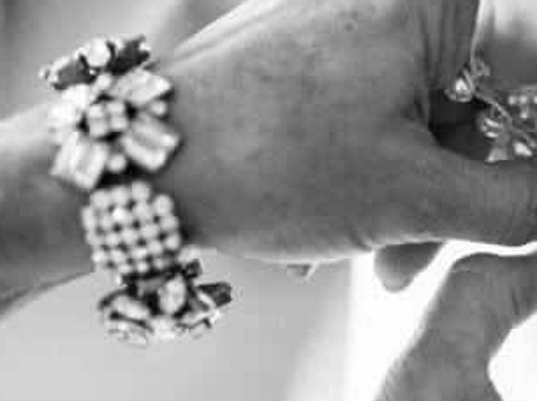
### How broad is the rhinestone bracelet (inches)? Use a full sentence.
For the rhinestone bracelet, the width is 0.9 inches.

